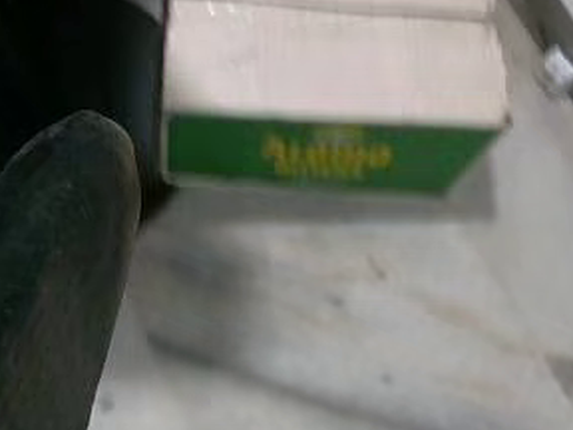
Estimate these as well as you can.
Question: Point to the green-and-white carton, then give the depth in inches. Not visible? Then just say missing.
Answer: (333, 56), 24 inches

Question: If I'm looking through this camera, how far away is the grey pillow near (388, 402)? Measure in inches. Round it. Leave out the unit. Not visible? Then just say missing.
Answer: missing

